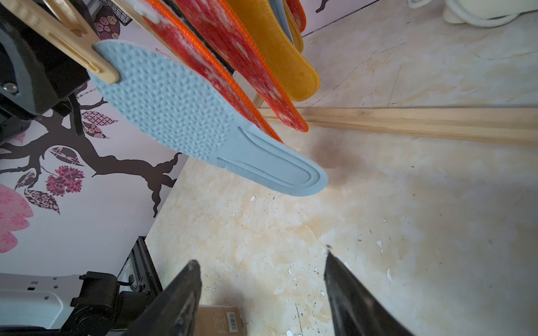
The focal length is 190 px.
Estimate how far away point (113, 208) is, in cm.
64.5
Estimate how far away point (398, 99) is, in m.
0.26
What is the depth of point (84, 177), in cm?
59.2
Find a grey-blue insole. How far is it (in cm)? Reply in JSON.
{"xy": [161, 96], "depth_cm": 12.9}
